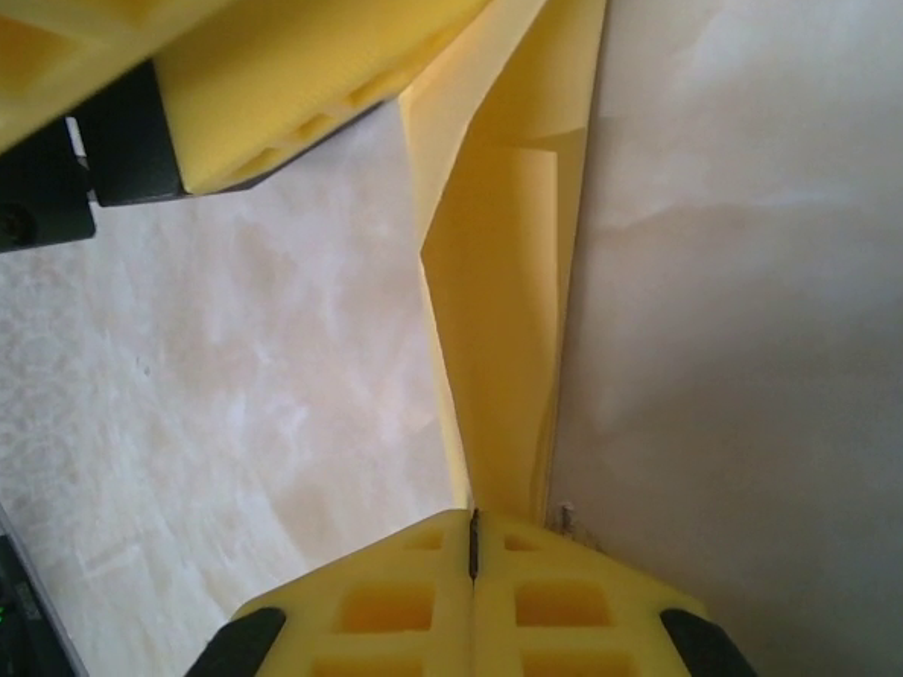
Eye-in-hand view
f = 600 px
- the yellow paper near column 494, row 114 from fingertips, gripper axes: 0 cm to the right; 6 cm up; 3 cm forward
